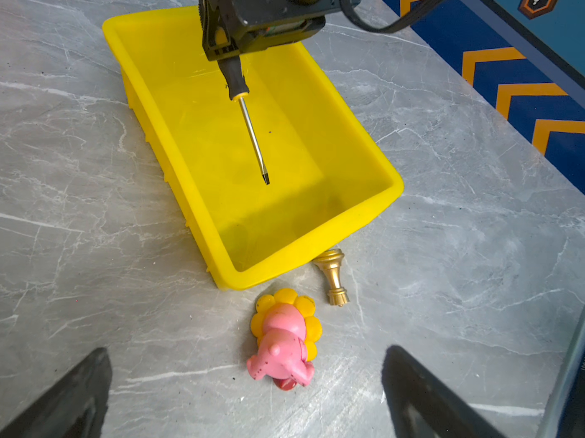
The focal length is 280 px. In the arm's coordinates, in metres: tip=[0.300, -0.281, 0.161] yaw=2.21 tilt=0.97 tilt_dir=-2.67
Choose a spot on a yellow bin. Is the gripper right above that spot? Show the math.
Yellow bin: at (260, 227)
Spot straight below the gripper: (203, 363)
Gap right in the image ≈ 0.048 m
Gap up in the image ≈ 0.109 m
Image right, in the arm's axes = (cos(yaw), sin(yaw)) = (cos(2.21), sin(2.21)) = (-0.597, 0.803)
Image up, in the arm's axes = (-sin(yaw), cos(yaw)) = (-0.803, -0.597)
Move = gap right · image right + gap up · image up = 0.048 · (-0.597, 0.803) + 0.109 · (-0.803, -0.597) = (-0.116, -0.027) m
Goal = tip + move = (0.300, -0.281) + (-0.116, -0.027) = (0.184, -0.308) m
Length of the move = √((-0.116)² + (-0.027)²) = 0.119 m
Lined up (within 0.02 m)? 0.119 ≥ 0.02, so no
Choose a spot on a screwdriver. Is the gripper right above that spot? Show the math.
Screwdriver: at (230, 65)
Spot straight below the gripper: (203, 363)
Gap right in the image ≈ 0.000 m
Gap up in the image ≈ 0.207 m
Image right, in the arm's axes = (cos(yaw), sin(yaw)) = (cos(2.21), sin(2.21)) = (-0.597, 0.803)
Image up, in the arm's axes = (-sin(yaw), cos(yaw)) = (-0.803, -0.597)
Move = gap right · image right + gap up · image up = 0.000 · (-0.597, 0.803) + 0.207 · (-0.803, -0.597) = (-0.166, -0.124) m
Goal = tip + move = (0.300, -0.281) + (-0.166, -0.124) = (0.134, -0.405) m
Length of the move = √((-0.166)² + (-0.124)²) = 0.207 m
Lined up (within 0.02 m)? 0.207 ≥ 0.02, so no
